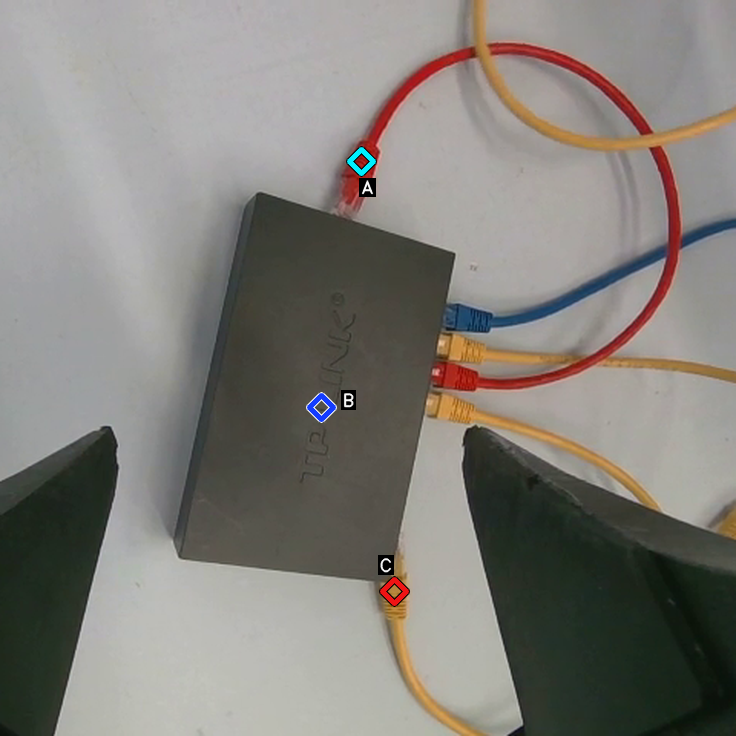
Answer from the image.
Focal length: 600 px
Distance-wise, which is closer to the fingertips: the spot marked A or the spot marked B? The closer one is the spot marked B.
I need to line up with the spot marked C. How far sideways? My estimate is 2.0 in right.
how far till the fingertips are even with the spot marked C 0.9 in along the approach axis.
